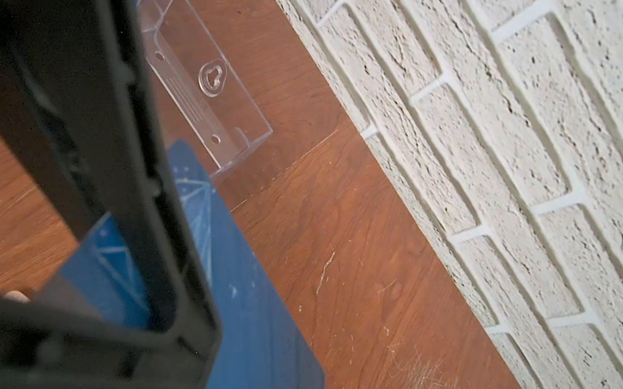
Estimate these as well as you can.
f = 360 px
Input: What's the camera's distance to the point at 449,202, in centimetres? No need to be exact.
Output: 46 centimetres
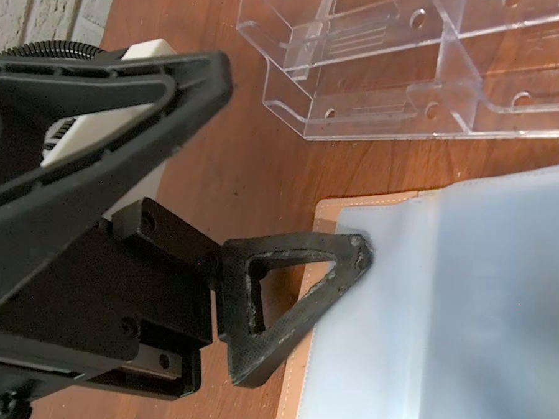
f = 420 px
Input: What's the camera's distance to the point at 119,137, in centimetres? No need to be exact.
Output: 12 centimetres
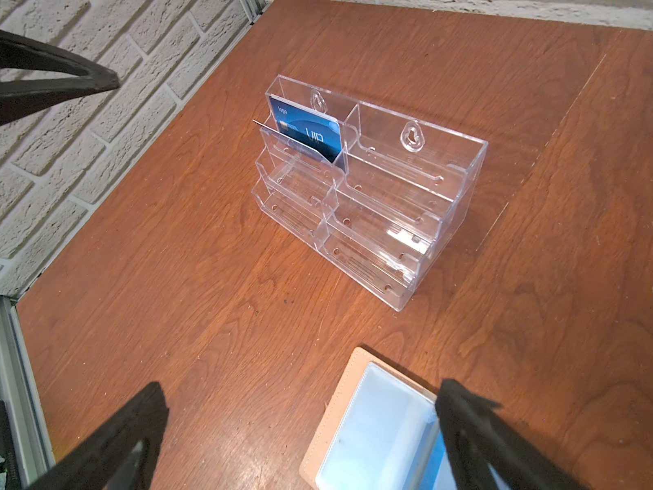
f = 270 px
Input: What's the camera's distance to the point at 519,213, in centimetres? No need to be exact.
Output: 25 centimetres
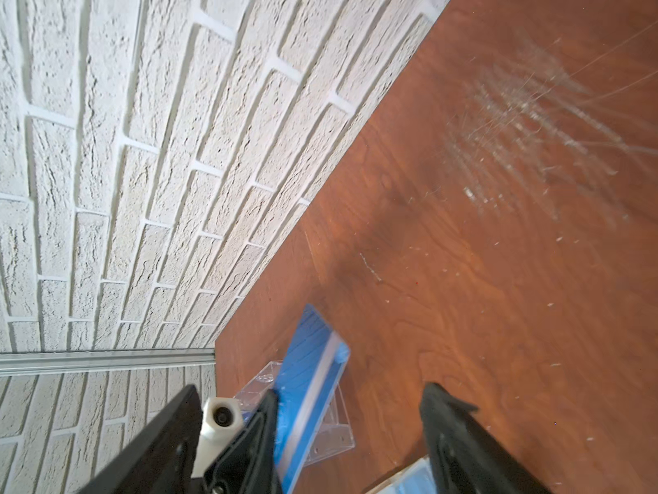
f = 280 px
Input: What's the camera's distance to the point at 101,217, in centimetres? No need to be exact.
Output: 41 centimetres
